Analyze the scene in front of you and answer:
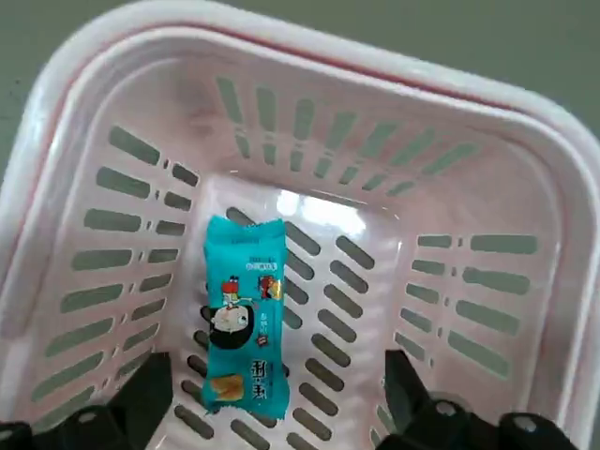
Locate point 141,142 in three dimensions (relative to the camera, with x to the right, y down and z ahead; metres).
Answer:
(-0.070, -0.037, 0.158)

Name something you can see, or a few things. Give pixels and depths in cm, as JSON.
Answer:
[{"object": "shiny teal packet", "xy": [247, 309], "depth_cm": 22.8}]

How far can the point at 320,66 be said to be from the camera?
0.118 meters

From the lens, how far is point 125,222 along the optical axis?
164 millimetres

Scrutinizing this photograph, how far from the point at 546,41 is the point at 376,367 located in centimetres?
28.3

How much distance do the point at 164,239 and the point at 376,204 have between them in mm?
144

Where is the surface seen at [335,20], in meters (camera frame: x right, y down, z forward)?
(0.026, -0.157, 0.274)

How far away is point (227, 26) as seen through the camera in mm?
116

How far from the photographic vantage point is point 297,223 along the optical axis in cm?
26.5

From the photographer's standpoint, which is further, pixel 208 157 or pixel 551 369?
pixel 208 157

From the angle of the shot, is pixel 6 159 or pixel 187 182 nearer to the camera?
pixel 187 182

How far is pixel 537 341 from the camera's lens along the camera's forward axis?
0.428 ft

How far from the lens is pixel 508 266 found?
0.155m

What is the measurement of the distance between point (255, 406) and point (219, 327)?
0.180 ft

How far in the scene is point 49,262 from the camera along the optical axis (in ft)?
0.397

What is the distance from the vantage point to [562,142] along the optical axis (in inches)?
4.70

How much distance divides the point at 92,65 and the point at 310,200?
0.172 metres

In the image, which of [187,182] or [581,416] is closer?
[581,416]
